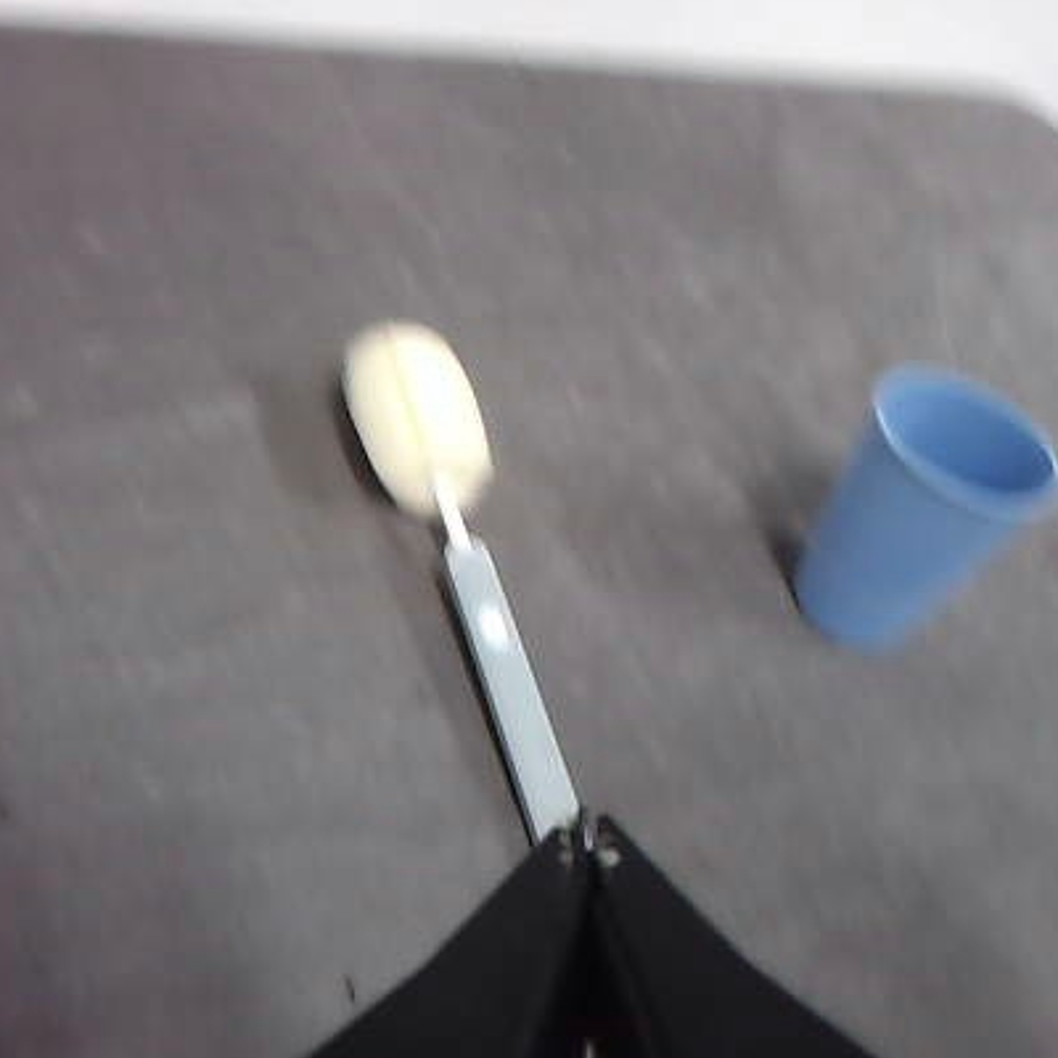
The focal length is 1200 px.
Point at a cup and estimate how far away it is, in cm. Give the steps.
Position in the image: (916, 532)
Opposite edges: (875, 651), (990, 389)
Size in pixels = sqrt((990 - 875)^2 + (651 - 389)^2) = 286 px
Physical size ≈ 12.4 cm
Depth = focal length * physical size / size in pixels = 1200 * 12.4 / 286 = 52.0 cm
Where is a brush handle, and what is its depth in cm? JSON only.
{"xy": [540, 773], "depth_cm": 42.6}
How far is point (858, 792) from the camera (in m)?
0.48
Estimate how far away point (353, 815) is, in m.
0.41
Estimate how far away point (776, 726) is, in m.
0.49
